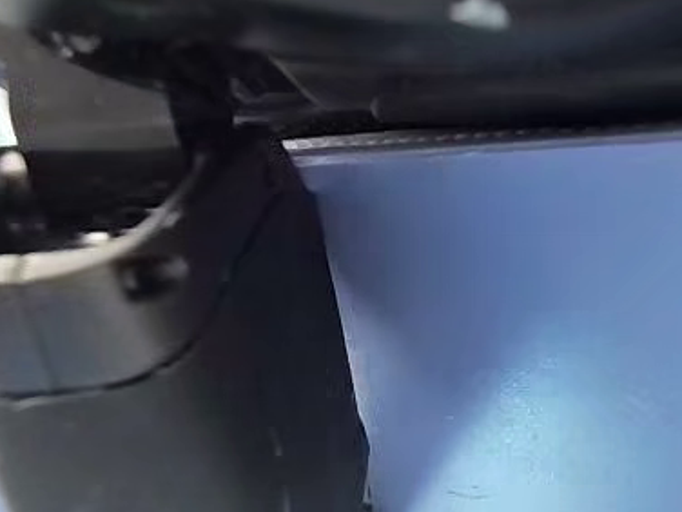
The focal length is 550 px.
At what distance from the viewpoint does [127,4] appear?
0.049m

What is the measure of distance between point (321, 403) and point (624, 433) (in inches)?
1.89

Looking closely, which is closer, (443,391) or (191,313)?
(191,313)

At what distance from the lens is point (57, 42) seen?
55mm

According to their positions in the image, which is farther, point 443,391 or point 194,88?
point 443,391

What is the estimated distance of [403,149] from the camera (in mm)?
71

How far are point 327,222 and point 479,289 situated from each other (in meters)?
0.023

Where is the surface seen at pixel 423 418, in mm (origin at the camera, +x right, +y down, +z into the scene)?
(14, 27, 89)

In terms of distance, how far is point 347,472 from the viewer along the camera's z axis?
7.8cm

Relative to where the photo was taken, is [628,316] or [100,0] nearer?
[100,0]

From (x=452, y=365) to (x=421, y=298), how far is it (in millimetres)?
13

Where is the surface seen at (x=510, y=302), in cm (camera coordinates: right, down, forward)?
(2.4, 0.7, 7.5)

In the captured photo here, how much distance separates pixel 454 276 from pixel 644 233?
0.083ft

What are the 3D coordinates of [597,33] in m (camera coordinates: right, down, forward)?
(0.023, -0.020, 0.049)

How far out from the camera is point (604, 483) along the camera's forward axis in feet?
0.279

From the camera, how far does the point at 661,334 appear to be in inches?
2.86

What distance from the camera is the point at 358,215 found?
0.076 meters

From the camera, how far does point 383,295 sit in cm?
8.0

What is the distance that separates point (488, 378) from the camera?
8.2cm

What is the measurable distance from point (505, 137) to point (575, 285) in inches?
0.89
